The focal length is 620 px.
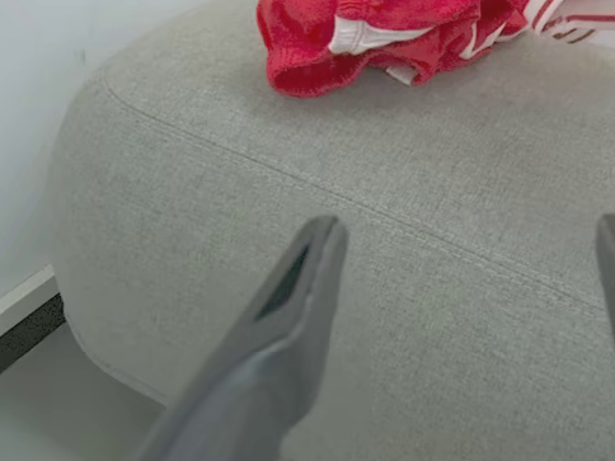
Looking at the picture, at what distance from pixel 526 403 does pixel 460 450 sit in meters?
0.054

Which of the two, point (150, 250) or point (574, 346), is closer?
point (574, 346)

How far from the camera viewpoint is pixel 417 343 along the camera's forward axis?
32.7 cm

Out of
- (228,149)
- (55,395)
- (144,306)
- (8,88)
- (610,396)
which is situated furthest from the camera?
(55,395)

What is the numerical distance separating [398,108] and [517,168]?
81mm

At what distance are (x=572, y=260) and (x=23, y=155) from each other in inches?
17.83

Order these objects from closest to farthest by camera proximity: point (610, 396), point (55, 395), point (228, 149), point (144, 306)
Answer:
point (610, 396) → point (228, 149) → point (144, 306) → point (55, 395)

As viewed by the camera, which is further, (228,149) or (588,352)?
(228,149)

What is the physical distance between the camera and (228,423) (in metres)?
0.076

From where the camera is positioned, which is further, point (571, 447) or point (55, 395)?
point (55, 395)

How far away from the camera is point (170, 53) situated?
0.414 m

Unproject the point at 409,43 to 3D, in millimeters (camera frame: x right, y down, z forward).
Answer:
(57, -106, 342)

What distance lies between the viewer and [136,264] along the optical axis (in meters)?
0.411

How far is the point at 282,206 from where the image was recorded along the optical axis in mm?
352

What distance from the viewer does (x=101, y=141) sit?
404mm

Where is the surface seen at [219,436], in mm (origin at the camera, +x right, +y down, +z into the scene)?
(-9, 23, 74)

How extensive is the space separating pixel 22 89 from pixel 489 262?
0.402m

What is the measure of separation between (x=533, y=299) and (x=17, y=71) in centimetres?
42.7

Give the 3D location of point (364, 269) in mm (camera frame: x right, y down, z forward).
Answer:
(31, 21, 334)

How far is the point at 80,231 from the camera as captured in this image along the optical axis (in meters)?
0.432

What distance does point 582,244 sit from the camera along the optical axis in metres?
0.304

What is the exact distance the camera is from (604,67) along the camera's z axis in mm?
399

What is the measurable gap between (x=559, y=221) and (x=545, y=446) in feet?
0.386
